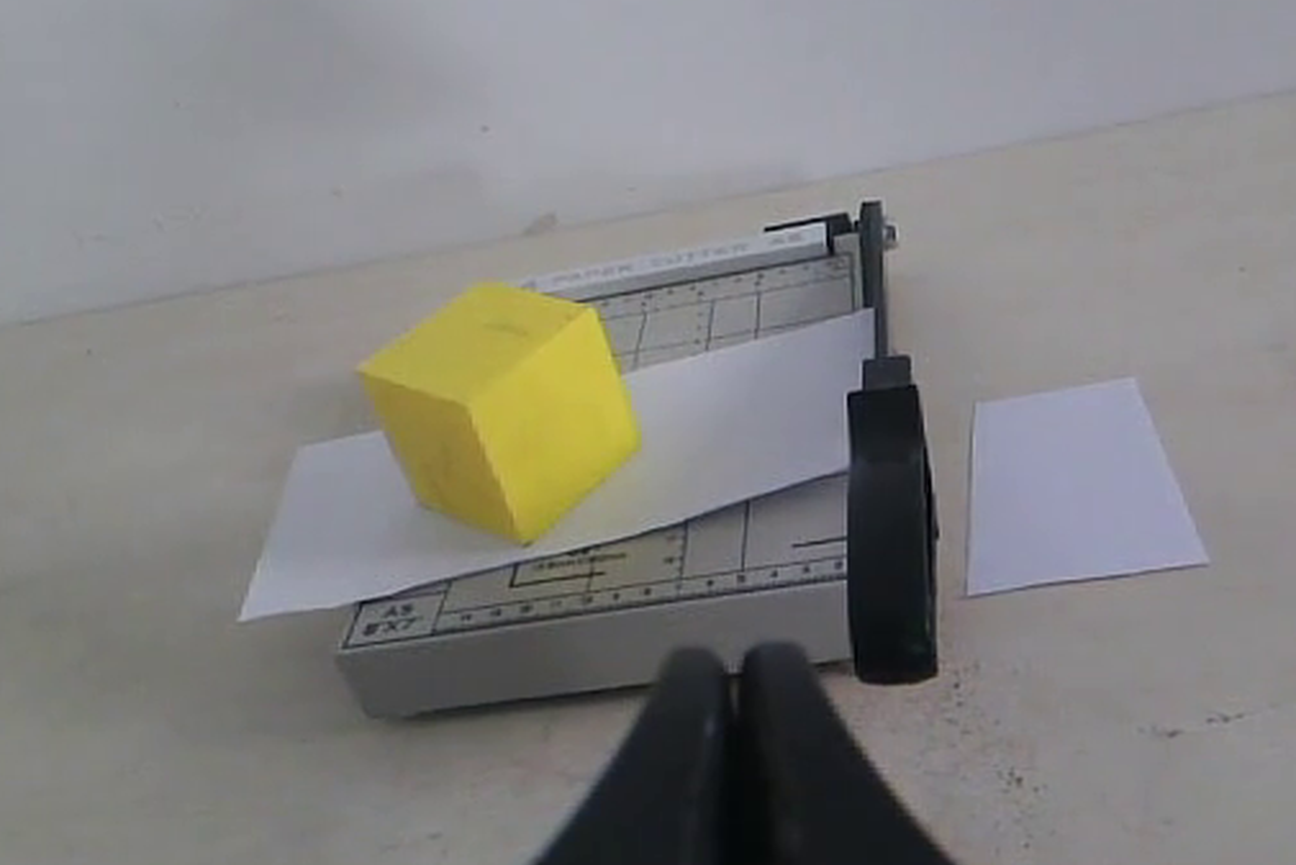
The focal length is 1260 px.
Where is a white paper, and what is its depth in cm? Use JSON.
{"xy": [1079, 501], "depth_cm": 44.0}
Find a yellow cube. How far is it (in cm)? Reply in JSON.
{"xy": [501, 401], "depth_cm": 40.4}
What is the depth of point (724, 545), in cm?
40.2
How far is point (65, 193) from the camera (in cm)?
74.8
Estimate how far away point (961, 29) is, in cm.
65.8
